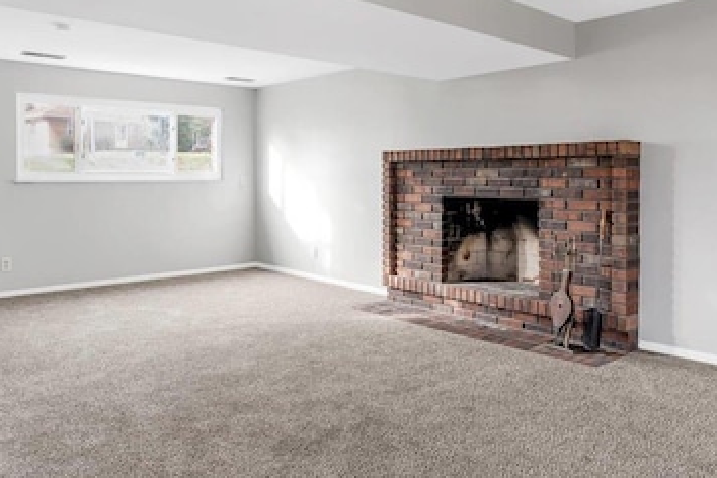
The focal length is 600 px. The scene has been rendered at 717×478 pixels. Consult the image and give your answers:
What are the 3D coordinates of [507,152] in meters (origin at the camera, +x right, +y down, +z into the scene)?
(1.12, -0.66, 4.47)

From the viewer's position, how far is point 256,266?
288 inches

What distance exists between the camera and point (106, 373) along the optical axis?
11.7 feet

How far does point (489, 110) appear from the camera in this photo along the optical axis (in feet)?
15.8

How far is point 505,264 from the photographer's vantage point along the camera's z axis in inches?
212

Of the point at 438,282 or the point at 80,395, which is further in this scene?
the point at 438,282

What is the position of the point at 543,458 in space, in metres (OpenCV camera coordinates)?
(0.75, 0.88, 2.53)

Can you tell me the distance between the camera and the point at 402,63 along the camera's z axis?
14.3 ft

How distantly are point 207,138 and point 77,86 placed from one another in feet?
5.06

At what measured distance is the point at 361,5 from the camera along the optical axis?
2905 millimetres

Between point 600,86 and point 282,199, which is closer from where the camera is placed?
point 600,86

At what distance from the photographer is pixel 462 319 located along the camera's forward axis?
16.1 ft

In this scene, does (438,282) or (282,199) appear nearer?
(438,282)

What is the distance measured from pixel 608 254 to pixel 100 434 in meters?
3.19

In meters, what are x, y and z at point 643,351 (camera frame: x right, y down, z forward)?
(1.86, 0.72, 4.03)

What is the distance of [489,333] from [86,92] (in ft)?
14.8

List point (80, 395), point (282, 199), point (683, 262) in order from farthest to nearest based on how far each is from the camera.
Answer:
point (282, 199) → point (683, 262) → point (80, 395)

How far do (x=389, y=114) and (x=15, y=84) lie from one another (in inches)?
139

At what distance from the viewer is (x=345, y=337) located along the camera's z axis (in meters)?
4.35

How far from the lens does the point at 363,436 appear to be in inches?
107

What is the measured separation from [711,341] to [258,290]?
12.6 ft

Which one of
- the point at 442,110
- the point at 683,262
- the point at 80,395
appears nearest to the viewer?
the point at 80,395

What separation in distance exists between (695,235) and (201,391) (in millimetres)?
3090
